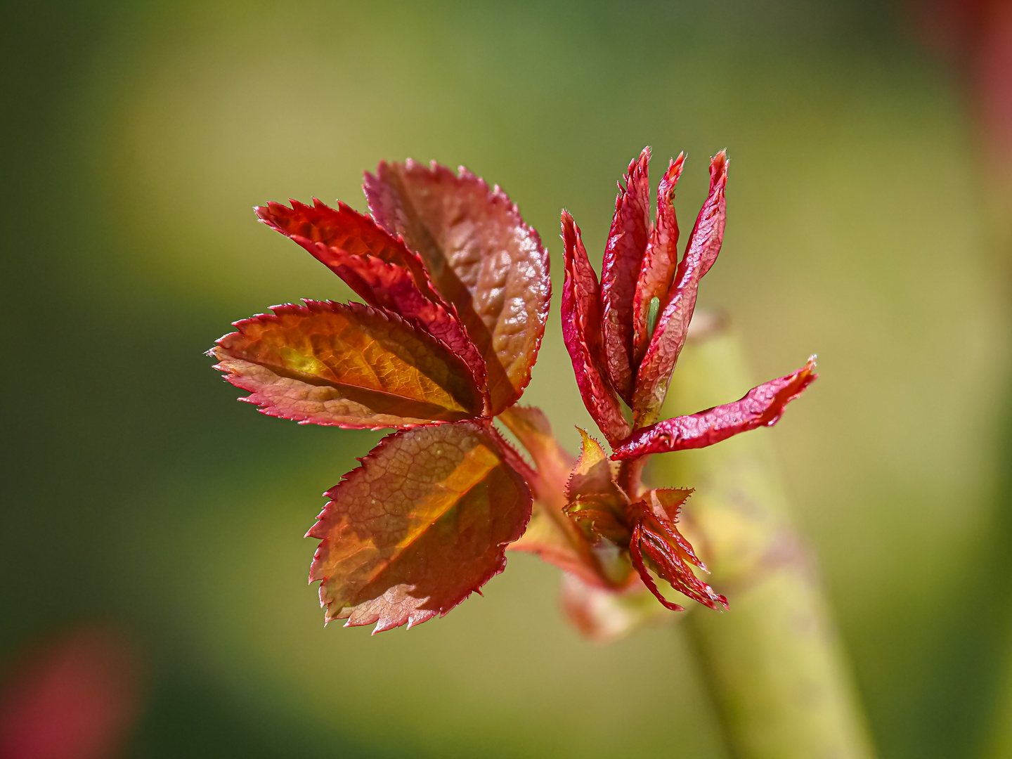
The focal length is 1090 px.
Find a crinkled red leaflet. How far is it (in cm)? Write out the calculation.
Location: (682, 299)
Edge pixels: (637, 426), (727, 159)
Size in the image = √((727 - 637)² + (426 - 159)²) = 282 px
Real size ≈ 1.9 cm
Distance = focal length × real size / size in the image = 1090 × 1.9 / 282 = 7.3 cm
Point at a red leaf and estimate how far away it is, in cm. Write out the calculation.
Location: (347, 367)
Edge pixels: (211, 349), (478, 390)
Size in the image = √((478 - 211)² + (390 - 349)²) = 270 px
Real size ≈ 1.8 cm
Distance = focal length × real size / size in the image = 1090 × 1.8 / 270 = 7.3 cm
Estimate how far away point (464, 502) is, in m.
0.08
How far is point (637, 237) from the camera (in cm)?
7.5
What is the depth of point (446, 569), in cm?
7.5
